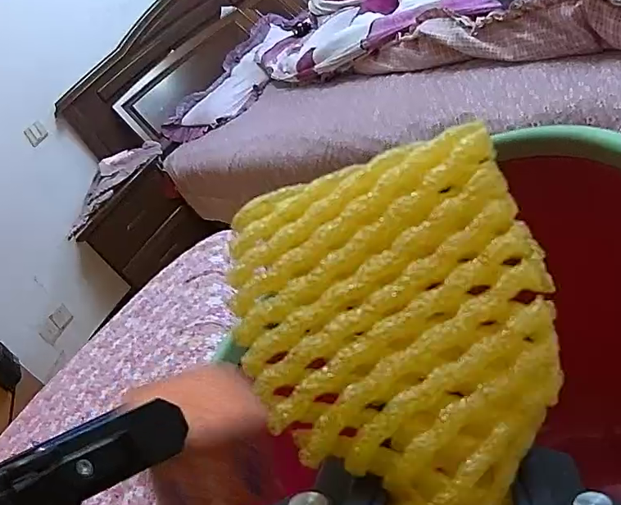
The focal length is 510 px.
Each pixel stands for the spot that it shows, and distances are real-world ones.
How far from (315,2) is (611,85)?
1.608 meters

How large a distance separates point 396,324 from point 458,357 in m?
0.012

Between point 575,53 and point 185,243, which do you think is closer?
point 575,53

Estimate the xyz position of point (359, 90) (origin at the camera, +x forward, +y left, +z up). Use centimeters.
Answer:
(97.6, -8.6, 32.5)

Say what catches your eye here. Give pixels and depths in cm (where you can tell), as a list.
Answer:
- blurred orange box [207,420]: 16.7 cm
- yellow foam net [396,305]

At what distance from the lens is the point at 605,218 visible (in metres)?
0.190

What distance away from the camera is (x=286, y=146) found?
105.7 centimetres

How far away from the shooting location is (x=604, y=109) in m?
0.432

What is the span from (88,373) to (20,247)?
6.216 feet

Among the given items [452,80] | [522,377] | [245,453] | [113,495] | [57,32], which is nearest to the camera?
[522,377]

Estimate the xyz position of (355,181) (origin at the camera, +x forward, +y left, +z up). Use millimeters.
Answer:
(96, -8, 14)

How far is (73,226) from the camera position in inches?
83.33

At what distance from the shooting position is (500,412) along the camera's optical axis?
77mm

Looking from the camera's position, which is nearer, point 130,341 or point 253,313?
point 253,313

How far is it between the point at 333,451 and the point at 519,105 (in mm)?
555

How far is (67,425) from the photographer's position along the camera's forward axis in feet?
1.355

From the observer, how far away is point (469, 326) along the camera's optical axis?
0.264 feet

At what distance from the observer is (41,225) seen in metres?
2.044
